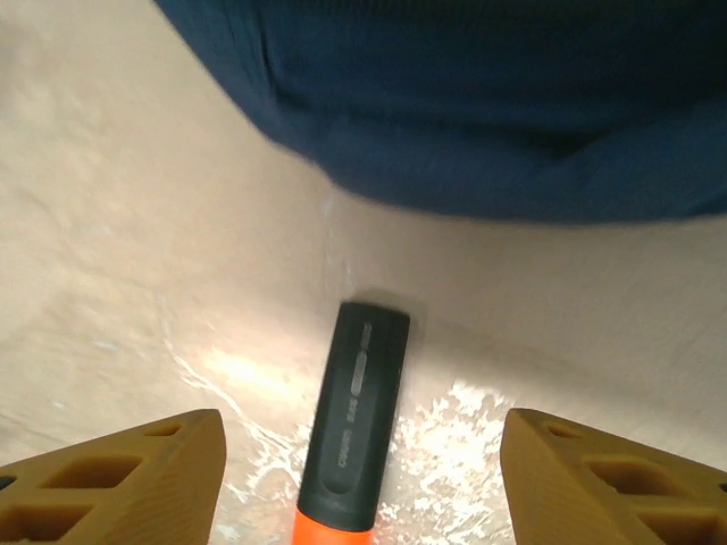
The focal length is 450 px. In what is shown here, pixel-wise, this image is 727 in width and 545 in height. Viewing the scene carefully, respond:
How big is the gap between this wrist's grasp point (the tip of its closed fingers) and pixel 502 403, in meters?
0.071

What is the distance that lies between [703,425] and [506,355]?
60 mm

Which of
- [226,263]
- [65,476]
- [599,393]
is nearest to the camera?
[65,476]

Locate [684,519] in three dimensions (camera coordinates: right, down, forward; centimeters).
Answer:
(4.3, 3.3, 5.9)

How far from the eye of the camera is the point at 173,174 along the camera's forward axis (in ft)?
0.559

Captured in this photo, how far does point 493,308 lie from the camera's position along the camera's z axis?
0.146m

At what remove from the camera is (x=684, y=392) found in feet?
0.439

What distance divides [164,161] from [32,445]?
13.8 cm

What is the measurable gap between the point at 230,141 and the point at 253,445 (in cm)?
11.4

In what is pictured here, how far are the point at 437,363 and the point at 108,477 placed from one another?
103 millimetres

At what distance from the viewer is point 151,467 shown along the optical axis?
0.068 meters

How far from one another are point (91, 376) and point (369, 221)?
5.24 inches

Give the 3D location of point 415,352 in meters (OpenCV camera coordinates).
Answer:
(0.019, 0.028, 0.153)

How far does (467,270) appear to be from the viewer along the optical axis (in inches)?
5.79

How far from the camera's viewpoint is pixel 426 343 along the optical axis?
152 millimetres

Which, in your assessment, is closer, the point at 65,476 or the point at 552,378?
the point at 65,476

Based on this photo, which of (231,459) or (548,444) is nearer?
(548,444)

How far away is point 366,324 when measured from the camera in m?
0.146

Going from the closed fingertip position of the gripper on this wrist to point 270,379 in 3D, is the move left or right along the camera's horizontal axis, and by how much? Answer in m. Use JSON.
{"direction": "left", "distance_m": 0.034}

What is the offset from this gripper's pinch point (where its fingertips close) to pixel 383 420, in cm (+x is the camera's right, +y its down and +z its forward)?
(0.7, 1.5, 5.1)

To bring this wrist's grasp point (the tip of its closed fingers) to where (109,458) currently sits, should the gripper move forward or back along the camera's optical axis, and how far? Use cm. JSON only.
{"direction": "back", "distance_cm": 2.2}

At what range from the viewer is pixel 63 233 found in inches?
7.22

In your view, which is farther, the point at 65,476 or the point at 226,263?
the point at 226,263

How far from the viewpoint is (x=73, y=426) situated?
187 mm

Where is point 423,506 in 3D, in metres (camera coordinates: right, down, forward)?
(0.022, 0.082, 0.154)

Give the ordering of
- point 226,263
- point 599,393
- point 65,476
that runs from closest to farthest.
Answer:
point 65,476 < point 599,393 < point 226,263

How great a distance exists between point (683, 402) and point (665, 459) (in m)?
0.081
